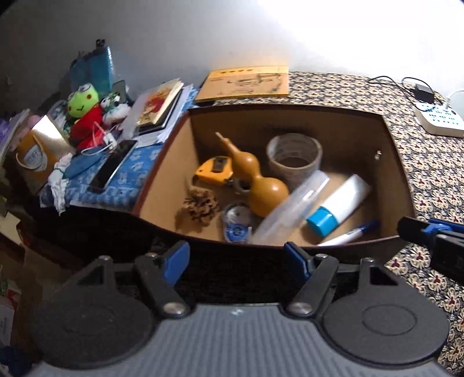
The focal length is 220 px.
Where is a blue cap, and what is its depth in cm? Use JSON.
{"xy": [323, 221], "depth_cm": 27.5}
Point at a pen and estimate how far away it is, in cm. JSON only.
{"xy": [348, 236], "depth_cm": 26.3}
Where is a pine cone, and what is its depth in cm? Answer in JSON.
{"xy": [200, 207], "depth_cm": 30.6}
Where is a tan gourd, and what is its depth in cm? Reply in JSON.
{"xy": [261, 186], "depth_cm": 28.9}
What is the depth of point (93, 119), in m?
0.53
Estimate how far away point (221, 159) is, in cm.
36.9
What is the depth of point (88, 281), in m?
0.07
